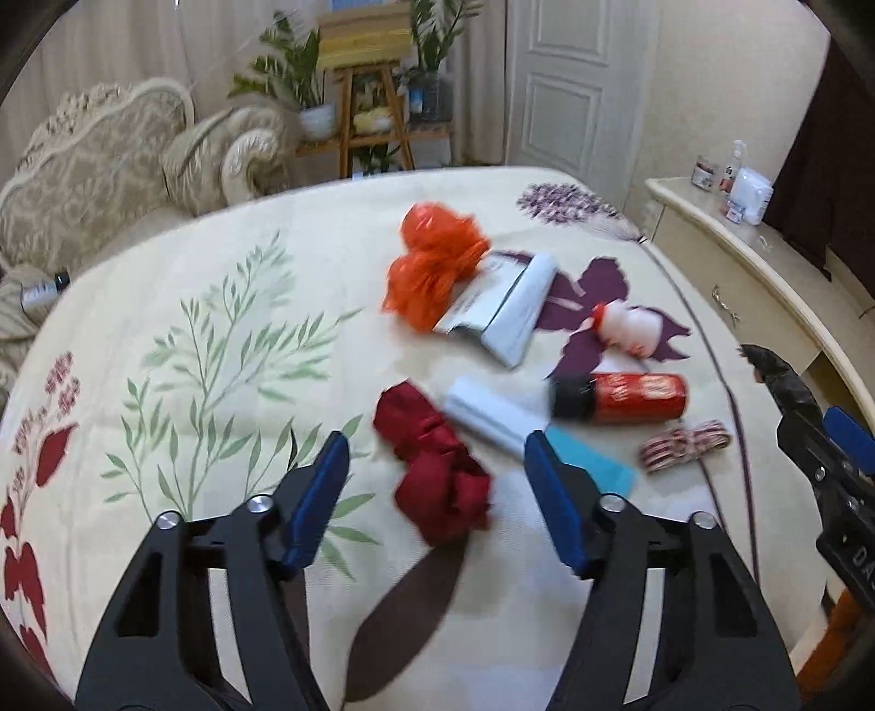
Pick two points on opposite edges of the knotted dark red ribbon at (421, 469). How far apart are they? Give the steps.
True span ≈ 2.8 cm
Edges: (396, 489), (459, 440)
Apparent span = sqrt((459 - 396)^2 + (489 - 440)^2) = 80 px
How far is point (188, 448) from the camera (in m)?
0.137
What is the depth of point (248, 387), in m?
0.163
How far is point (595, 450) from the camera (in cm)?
13.8
